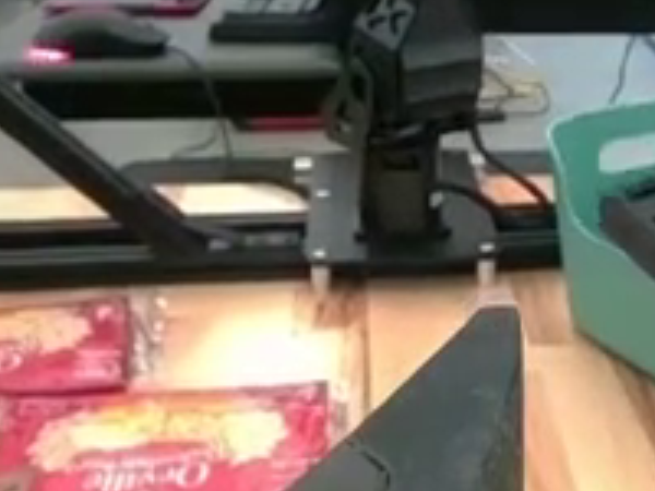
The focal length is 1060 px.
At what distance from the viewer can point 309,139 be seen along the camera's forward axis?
3.269ft

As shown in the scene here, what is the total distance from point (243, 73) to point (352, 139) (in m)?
0.31

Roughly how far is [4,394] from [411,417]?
52.3cm

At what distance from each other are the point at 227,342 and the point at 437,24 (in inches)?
8.88

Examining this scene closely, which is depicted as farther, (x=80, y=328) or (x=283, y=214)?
(x=283, y=214)

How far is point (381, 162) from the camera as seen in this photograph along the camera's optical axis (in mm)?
688

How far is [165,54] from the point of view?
39.95 inches

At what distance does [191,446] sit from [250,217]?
0.27 meters

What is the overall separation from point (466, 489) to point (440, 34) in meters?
0.59

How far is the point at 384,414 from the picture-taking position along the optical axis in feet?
0.27

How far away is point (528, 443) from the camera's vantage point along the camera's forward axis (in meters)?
0.52

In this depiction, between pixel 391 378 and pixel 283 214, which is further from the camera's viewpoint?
pixel 283 214

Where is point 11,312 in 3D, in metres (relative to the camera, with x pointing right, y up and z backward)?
(-0.177, -0.037, -0.653)

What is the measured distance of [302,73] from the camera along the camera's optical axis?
972mm

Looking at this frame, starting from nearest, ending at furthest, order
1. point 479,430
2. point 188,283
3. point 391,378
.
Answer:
1. point 479,430
2. point 391,378
3. point 188,283

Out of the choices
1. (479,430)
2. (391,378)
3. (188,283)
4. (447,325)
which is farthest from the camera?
(188,283)

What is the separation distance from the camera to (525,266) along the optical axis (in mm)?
701

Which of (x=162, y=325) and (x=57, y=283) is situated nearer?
(x=162, y=325)

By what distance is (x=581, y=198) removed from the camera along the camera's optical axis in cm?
59.8

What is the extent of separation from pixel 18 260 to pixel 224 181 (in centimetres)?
20.6

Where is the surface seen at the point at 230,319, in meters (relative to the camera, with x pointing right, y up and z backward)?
(-0.055, -0.043, -0.667)

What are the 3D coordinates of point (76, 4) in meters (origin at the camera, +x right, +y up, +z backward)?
(-0.250, 0.248, -1.126)

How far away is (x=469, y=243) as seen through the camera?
27.37 inches
